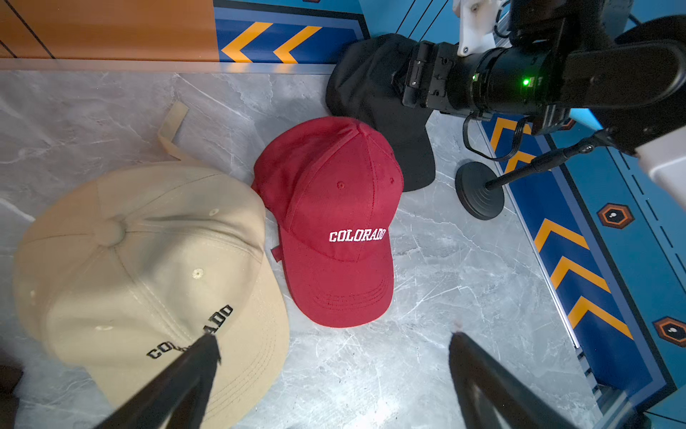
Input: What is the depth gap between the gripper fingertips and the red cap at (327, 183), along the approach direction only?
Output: About 18.4 cm
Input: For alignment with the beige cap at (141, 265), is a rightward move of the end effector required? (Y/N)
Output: N
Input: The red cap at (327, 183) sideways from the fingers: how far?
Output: Left: 0.9 cm
